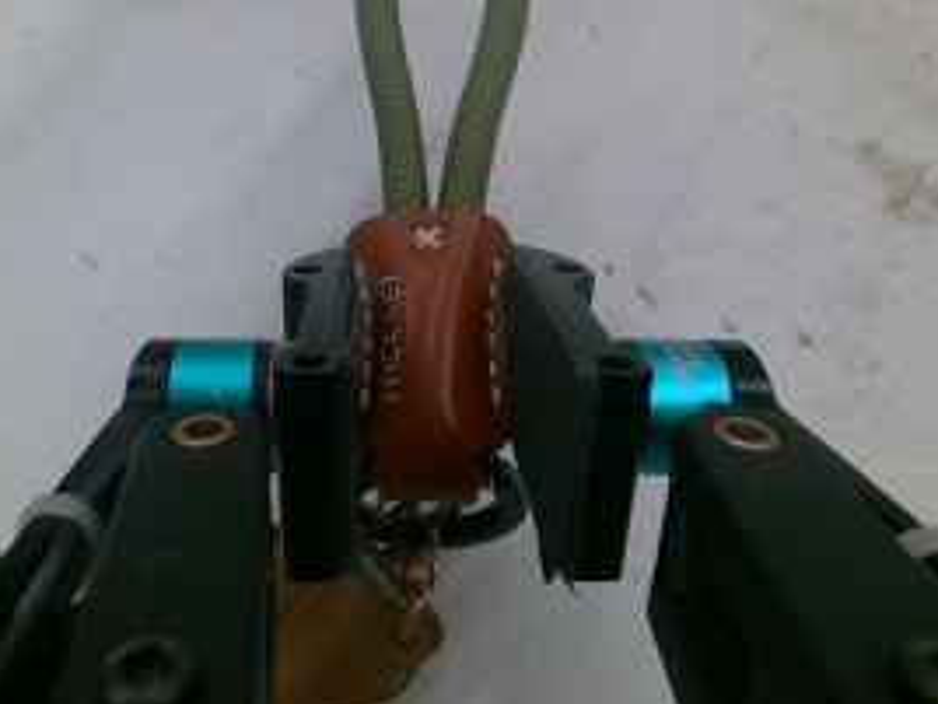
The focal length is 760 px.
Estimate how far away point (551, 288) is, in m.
0.09
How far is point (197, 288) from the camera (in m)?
0.16
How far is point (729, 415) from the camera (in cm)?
7.6
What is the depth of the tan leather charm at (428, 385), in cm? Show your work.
Real size ≈ 3.8 cm
Edges: (428, 211), (428, 499)
Size in pixels = 499 - 211 = 288 px
Depth = focal length × real size / size in pixels = 760 × 3.8 / 288 = 10.0 cm
